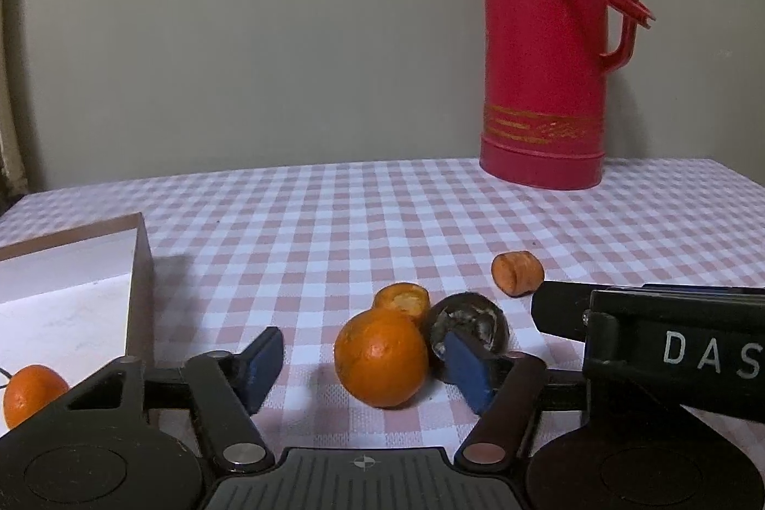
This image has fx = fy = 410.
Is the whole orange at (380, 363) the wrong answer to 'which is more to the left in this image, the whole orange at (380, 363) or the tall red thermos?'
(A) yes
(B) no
(B) no

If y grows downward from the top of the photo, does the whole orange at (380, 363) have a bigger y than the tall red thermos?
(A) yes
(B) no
(A) yes

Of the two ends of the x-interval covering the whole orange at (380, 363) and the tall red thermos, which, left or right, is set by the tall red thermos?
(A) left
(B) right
(B) right

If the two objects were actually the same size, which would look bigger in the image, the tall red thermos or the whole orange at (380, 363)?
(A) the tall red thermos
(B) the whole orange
(B) the whole orange

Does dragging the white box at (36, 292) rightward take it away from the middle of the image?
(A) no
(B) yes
(A) no

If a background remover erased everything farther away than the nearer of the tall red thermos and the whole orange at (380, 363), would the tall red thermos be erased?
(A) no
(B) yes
(B) yes

